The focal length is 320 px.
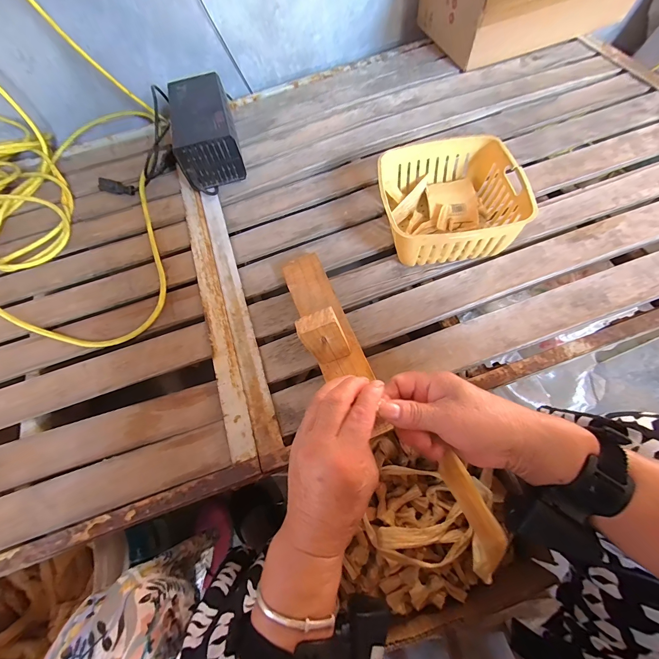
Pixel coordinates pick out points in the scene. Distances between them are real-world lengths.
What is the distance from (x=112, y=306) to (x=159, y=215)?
0.190 m

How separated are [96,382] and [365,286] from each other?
0.415 meters

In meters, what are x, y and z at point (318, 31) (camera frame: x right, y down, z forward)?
(-0.024, -0.670, 0.711)

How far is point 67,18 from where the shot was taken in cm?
57.7

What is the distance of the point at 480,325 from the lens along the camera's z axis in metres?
0.426

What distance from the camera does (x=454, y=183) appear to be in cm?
50.1

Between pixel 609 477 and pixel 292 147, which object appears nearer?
pixel 609 477

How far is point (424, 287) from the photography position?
459 millimetres

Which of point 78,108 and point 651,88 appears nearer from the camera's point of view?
point 651,88

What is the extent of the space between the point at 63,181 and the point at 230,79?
43.1cm

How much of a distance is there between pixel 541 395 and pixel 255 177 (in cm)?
69.2

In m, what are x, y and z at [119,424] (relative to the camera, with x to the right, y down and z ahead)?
(-0.281, 0.128, 0.424)

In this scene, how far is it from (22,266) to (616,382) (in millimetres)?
1241

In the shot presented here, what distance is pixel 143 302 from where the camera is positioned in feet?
1.646

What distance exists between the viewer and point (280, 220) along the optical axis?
0.555 meters

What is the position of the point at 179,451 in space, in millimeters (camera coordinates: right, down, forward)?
(-191, 156, 404)

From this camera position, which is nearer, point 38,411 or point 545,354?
point 545,354

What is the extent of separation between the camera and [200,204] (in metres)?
0.586

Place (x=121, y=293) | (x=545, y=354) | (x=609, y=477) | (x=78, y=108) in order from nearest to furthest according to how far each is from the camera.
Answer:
(x=609, y=477) < (x=545, y=354) < (x=121, y=293) < (x=78, y=108)

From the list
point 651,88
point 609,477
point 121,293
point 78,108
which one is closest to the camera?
point 609,477

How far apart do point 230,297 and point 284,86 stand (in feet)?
1.815

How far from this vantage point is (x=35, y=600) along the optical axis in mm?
466

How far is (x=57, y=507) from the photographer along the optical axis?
389 mm
